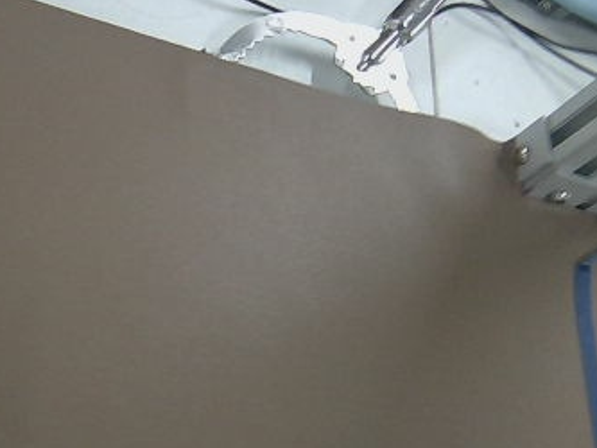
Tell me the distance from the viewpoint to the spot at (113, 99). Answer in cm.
32.7 cm
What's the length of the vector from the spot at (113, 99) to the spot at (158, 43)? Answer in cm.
3.8 cm
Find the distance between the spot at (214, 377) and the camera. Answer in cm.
29.5 cm
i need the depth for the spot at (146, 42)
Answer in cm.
34.7 cm
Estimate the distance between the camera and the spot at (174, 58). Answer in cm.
35.0 cm
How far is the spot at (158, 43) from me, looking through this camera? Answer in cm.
35.0 cm
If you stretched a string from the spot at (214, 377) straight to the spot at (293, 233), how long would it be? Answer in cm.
7.2 cm
